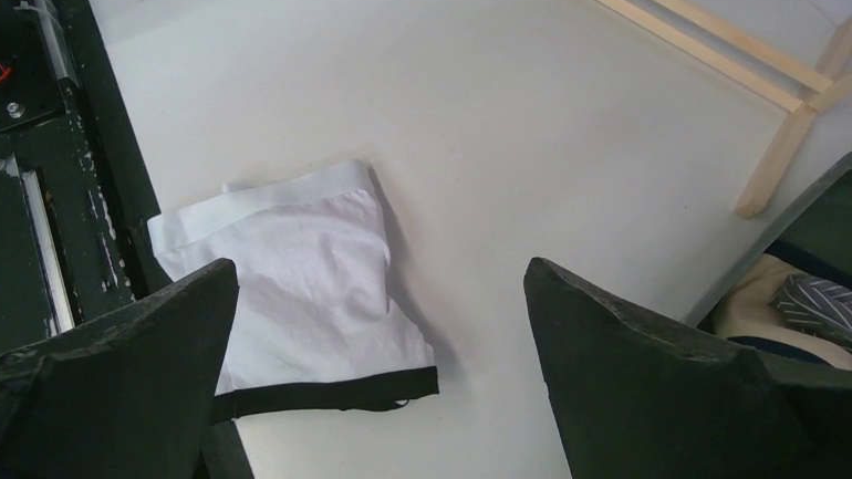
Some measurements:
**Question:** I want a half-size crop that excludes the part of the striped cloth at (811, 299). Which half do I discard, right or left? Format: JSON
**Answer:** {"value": "right"}

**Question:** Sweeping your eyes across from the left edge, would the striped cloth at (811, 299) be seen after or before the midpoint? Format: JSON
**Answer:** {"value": "after"}

